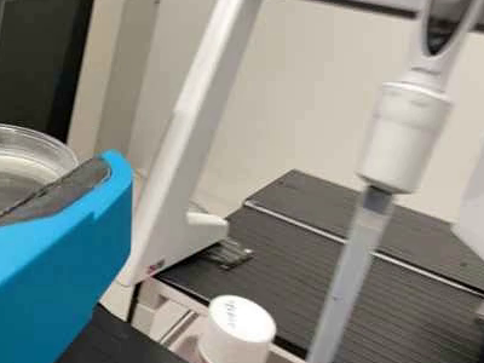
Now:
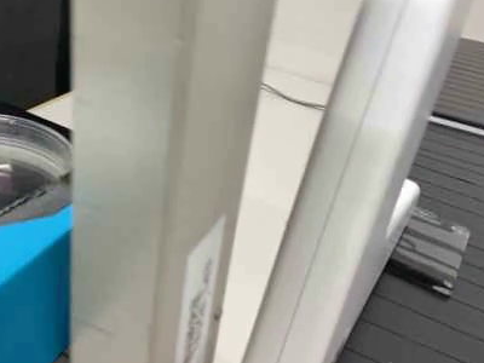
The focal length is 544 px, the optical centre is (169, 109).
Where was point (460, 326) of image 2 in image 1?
[227, 279]
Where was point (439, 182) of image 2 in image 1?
[253, 235]
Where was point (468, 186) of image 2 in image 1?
[269, 240]
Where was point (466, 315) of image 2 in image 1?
[233, 277]
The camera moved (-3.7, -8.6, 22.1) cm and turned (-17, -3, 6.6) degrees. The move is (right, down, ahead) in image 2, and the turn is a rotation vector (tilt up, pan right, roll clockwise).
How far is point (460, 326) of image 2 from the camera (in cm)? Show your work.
Same point in image 1: (227, 279)
Lens distortion: small
Without the rotation = (227, 279) rotated by (17, 3, -6.6) degrees = (262, 104)
Parallax in y = 104 - 326 = -222 px
Pixels from centre = 104 - 109 = -5 px
Depth = (focal length * move down - pixels from centre * move ahead) / parallax = (544 * (-8.6) - (-5) * 22.1) / (-222) = (-4678.4 - (-110.5)) / (-222) = -4567.9 / (-222) = 20.6 cm
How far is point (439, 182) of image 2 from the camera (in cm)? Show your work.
Same point in image 1: (253, 235)
Lens distortion: small
Without the rotation = (253, 235) rotated by (17, 3, -6.6) degrees = (285, 60)
Parallax in x = 285 - 439 = -154 px
Pixels from centre = 285 - 169 = 116 px
Depth = (focal length * move right - pixels from centre * move ahead) / parallax = (544 * (-3.7) - 116 * 22.1) / (-154) = (-2012.8 - 2563.6) / (-154) = -4576.4 / (-154) = 29.7 cm
